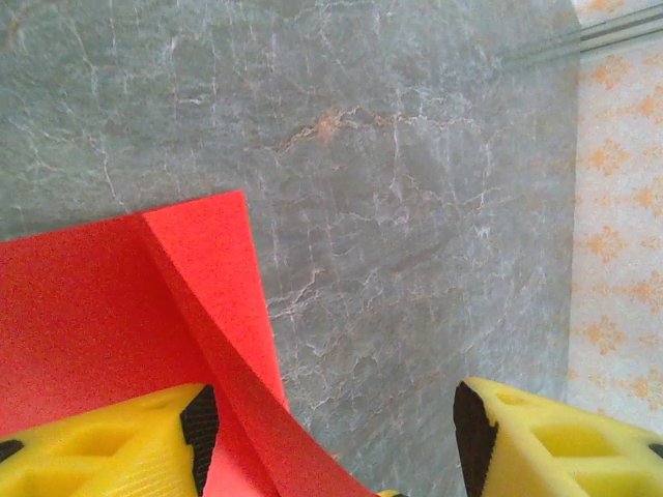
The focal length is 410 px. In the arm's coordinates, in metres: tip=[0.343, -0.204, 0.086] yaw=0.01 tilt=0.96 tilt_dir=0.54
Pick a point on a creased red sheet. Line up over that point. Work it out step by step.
Creased red sheet: at (137, 304)
Spot straight below the gripper: (173, 349)
Offset right in the image ≈ -0.012 m
Offset up in the image ≈ 0.017 m
Image right, in the arm's axes = (cos(yaw), sin(yaw)) = (cos(0.01), sin(0.01)) = (1.000, 0.010)
Image up, in the arm's axes = (-sin(yaw), cos(yaw)) = (-0.010, 1.000)
Move = offset right × image right + offset up × image up = -0.012 × (1.000, 0.010) + 0.017 × (-0.010, 1.000) = (-0.012, 0.017) m
New position = tip + move = (0.343, -0.204) + (-0.012, 0.017) = (0.331, -0.187) m
Distance to move = √((-0.012)² + 0.017²) = 0.021 m
Already lined up (within 0.02 m)? 0.021 ≥ 0.02, so no
